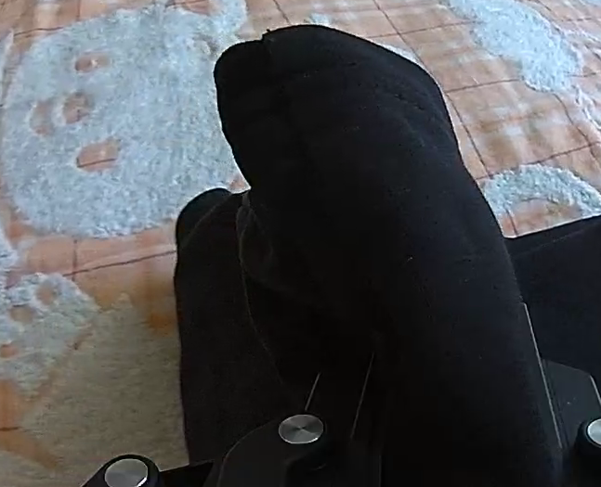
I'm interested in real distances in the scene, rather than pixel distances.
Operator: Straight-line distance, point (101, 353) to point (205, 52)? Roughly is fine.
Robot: 22cm.
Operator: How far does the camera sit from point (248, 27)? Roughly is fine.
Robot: 40cm.
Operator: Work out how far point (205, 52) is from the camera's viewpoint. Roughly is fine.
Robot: 38cm.
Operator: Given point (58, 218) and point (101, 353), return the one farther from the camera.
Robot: Point (58, 218).
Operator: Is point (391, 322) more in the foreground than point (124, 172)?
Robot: Yes.
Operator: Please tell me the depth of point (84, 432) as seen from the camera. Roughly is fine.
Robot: 23cm.
